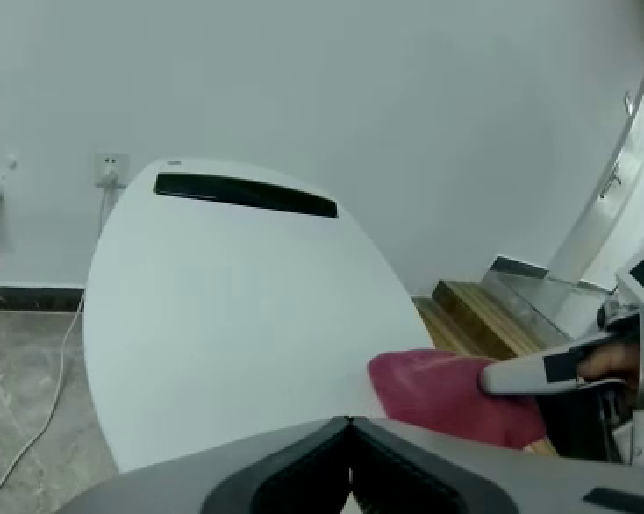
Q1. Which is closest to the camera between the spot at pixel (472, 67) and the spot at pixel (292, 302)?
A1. spot at pixel (292, 302)

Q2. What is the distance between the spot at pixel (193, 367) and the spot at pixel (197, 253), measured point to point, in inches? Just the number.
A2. 5.4

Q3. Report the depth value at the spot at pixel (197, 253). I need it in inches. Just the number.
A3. 11.1

